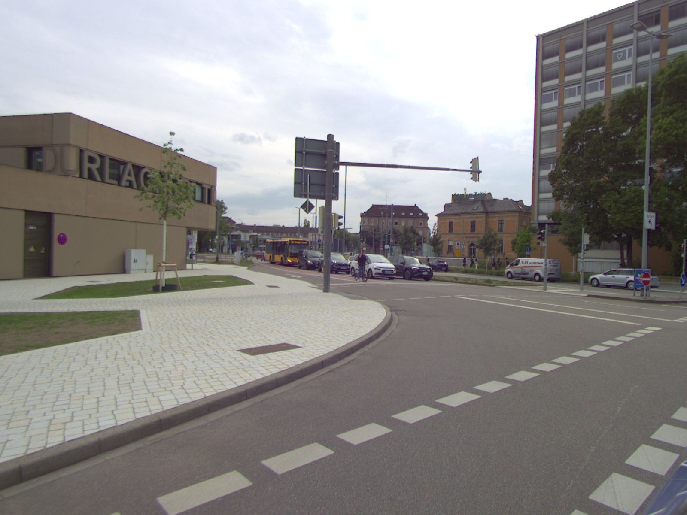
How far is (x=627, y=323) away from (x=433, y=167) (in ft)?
37.2

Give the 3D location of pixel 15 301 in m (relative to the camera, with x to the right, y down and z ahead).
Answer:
(-9.48, 1.21, 12.55)

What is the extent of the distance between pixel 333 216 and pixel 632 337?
11.7 meters

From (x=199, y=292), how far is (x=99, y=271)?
34.2 feet

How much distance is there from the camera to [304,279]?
2484 cm

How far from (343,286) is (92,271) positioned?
503 inches

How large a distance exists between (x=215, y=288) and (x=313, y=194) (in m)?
5.28

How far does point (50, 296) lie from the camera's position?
1395 cm

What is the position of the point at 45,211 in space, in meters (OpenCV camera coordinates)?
(-13.53, -2.00, 19.63)

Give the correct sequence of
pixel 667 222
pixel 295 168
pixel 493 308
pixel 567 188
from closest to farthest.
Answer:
pixel 493 308 < pixel 295 168 < pixel 667 222 < pixel 567 188

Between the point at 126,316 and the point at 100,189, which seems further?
the point at 100,189

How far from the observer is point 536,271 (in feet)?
120

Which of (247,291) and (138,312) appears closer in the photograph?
(138,312)

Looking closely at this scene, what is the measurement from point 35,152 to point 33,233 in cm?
484

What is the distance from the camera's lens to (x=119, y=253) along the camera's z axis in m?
23.6

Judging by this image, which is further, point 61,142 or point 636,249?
point 636,249

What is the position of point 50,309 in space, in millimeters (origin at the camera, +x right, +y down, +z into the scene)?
(-7536, 1280, 11142)

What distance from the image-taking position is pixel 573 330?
8669 mm

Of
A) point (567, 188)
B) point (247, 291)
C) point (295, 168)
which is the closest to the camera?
point (247, 291)

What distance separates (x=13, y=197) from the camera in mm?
17933

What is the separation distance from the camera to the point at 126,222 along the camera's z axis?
24021mm

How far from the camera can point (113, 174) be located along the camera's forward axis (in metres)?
23.9

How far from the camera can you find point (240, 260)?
155 ft
